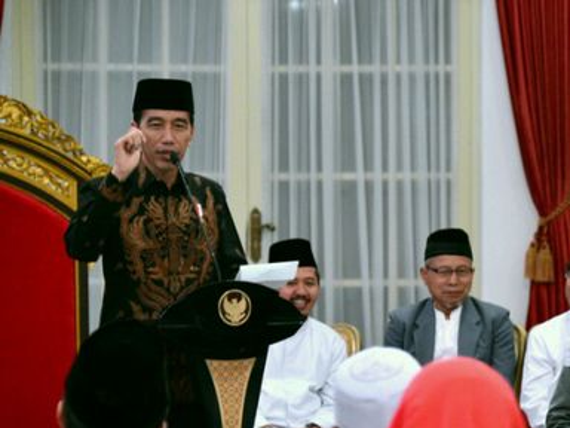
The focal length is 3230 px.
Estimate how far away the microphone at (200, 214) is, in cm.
860.3
